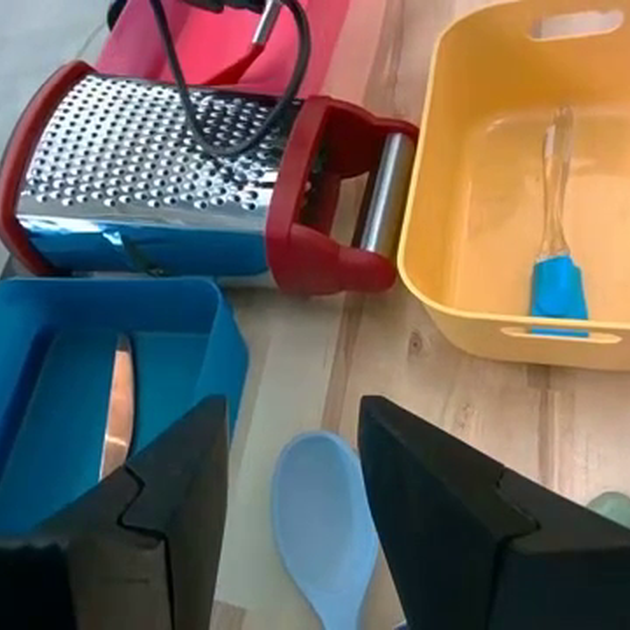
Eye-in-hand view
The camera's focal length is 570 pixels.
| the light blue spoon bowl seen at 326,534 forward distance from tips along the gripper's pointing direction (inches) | 5.6 |
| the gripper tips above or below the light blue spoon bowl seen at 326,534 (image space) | above |
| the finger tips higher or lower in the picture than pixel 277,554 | higher |
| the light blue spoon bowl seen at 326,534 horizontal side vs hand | right |
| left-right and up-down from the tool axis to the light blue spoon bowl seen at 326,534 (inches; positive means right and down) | [1.3, 5.9] |
